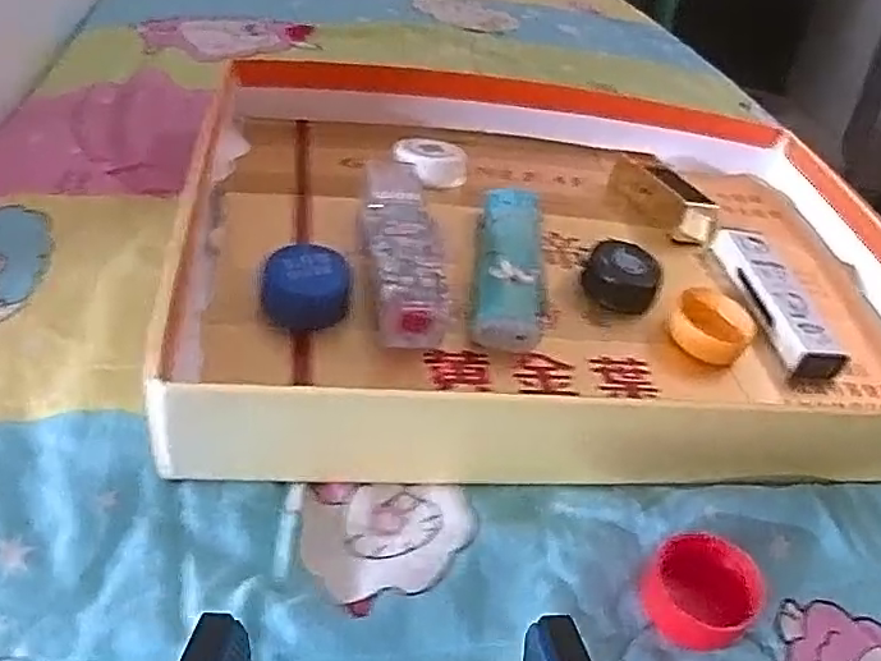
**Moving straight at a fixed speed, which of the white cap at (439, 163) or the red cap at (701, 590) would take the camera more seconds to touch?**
the white cap

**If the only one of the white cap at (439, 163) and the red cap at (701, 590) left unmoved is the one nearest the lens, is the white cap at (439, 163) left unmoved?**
no

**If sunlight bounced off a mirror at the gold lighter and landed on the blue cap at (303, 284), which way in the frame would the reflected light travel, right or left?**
left

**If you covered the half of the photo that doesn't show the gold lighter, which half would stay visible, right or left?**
right

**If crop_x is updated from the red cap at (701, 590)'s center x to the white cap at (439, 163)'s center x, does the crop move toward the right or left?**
left

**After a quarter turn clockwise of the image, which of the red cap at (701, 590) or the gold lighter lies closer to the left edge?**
the red cap

